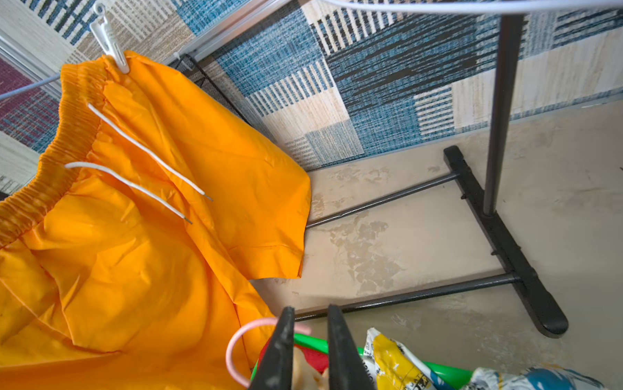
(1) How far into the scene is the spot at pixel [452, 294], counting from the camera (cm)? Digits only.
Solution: 36.4
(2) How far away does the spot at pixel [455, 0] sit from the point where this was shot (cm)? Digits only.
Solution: 35.8
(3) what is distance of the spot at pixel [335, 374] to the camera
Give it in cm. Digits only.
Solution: 6.8
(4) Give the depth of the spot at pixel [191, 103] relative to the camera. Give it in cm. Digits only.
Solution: 38.8
